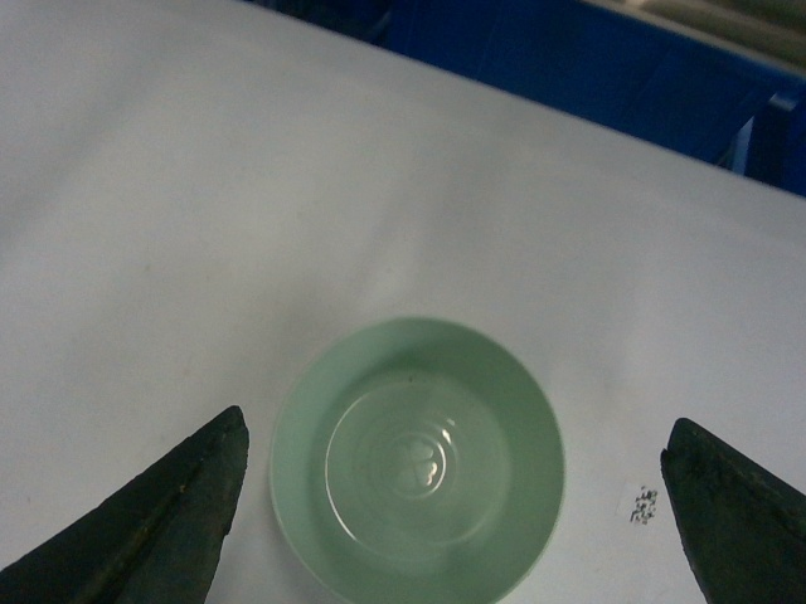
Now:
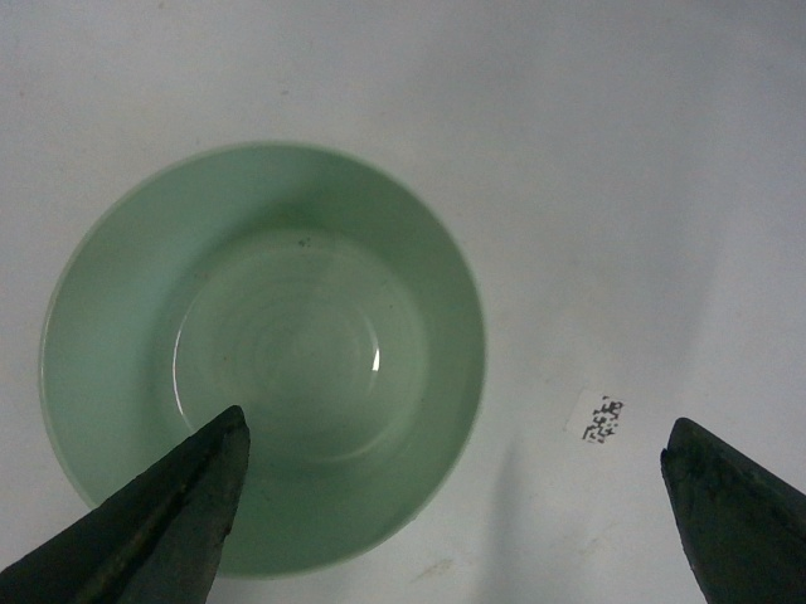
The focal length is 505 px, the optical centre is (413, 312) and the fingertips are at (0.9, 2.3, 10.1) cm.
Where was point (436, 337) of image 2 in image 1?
[516, 441]
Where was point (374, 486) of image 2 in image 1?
[484, 560]
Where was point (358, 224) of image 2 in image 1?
[452, 363]
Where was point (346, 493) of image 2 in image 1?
[462, 570]
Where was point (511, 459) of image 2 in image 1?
[582, 539]
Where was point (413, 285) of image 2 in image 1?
[493, 402]
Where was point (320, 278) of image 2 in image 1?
[424, 403]
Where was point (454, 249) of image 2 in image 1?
[522, 371]
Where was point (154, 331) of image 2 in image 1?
[312, 447]
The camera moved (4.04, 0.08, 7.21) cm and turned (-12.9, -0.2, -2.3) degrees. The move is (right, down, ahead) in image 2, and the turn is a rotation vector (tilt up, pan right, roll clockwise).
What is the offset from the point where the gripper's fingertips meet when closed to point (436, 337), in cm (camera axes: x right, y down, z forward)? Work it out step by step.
Match in image 1: (516, 441)
Lens distortion: small
Without the rotation = (516, 441) rotated by (12.9, 0.2, 2.3) degrees = (512, 329)
Parallax in x = 512 - 436 = 76 px
Pixels from centre = 512 - 413 = 99 px
Depth = (focal length * move right - pixels from centre * move ahead) / parallax = (505 * 4.04 - 99 * 7.21) / 76 = (2040.2 - 713.79) / 76 = 1326.41 / 76 = 17.5 cm
Right of the camera = (x - centre x) * depth / focal length = (436 - 413) * 17.5 / 505 = 0.8 cm
Down from the camera = (y - centre y) * depth / focal length = (337 - 312) * 17.5 / 505 = 0.9 cm
From the fingertips = (right, down, depth) - fingertips = (0.8, 0.9, 17.5) - (0.9, 2.3, 10.1) = (-0.1, -1.4, 7.4) cm
If I closed now, would that point be between the fingertips? no
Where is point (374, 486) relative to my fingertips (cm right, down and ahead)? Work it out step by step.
Match in image 1: (484, 560)
Lens distortion: small
Without the rotation = (484, 560) rotated by (12.9, 0.2, 2.3) degrees = (473, 433)
Parallax in x = 473 - 374 = 99 px
Pixels from centre = 473 - 413 = 60 px
Depth = (focal length * move right - pixels from centre * move ahead) / parallax = (505 * 4.04 - 60 * 7.21) / 99 = (2040.2 - 432.6) / 99 = 1607.6 / 99 = 16.2 cm
Right of the camera = (x - centre x) * depth / focal length = (374 - 413) * 16.2 / 505 = -1.3 cm
Down from the camera = (y - centre y) * depth / focal length = (486 - 312) * 16.2 / 505 = 5.6 cm
From the fingertips = (right, down, depth) - fingertips = (-1.3, 5.6, 16.2) - (0.9, 2.3, 10.1) = (-2.2, 3.3, 6.1) cm
If I closed now, would that point be between the fingertips? no
